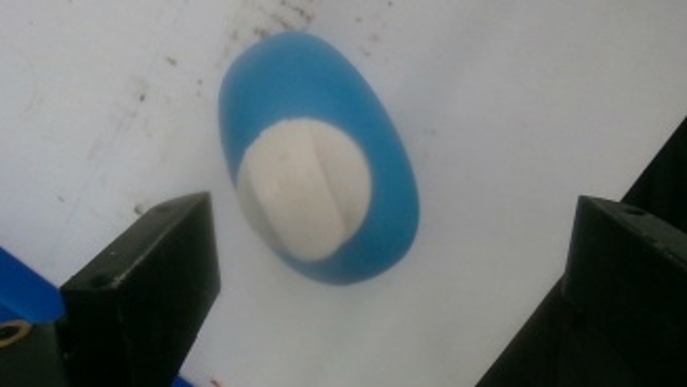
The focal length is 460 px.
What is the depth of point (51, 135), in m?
0.31
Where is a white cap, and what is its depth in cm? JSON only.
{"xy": [305, 192], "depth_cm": 10.0}
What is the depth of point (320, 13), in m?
0.28
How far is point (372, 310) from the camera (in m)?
0.31
